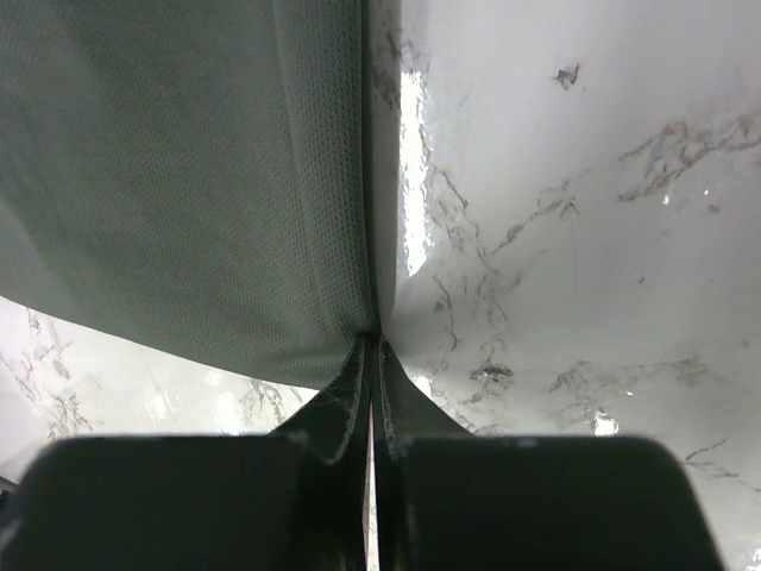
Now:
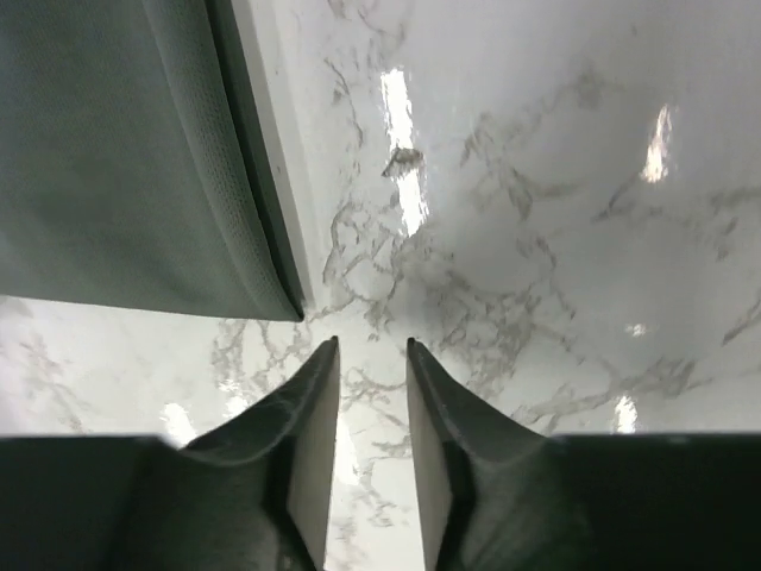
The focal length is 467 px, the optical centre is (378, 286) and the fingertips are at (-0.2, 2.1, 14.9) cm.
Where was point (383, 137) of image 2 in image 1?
[477, 350]
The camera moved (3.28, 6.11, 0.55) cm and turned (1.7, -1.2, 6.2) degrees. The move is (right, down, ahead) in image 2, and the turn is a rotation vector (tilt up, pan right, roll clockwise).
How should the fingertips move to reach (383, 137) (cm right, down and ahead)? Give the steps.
Match in image 1: (477, 350)
Lens distortion: small
Corrected for the turn = (477, 350) rotated by (-1.7, 1.2, -6.2) degrees = (495, 353)
Shift in y = 353 − 137 = 216 px
Pixels from centre = 353 − 286 = 67 px
Depth = (focal length × move down − pixels from centre × move ahead) ÷ shift = (467 × 6.11 − 67 × 0.55) ÷ 216 = (2853.37 − 36.85) ÷ 216 = 2816.52 ÷ 216 = 13.0 cm
Right of the camera = (x − centre x) × depth ÷ focal length = (383 − 378) × 13.0 ÷ 467 = 0.1 cm
Down from the camera = (y − centre y) × depth ÷ focal length = (137 − 286) × 13.0 ÷ 467 = -4.1 cm
From the fingertips = (right, down, depth) − fingertips = (0.1, -4.1, 13.0) − (-0.2, 2.1, 14.9) = (0.3, -6.2, -1.9) cm
Between the fingers? no
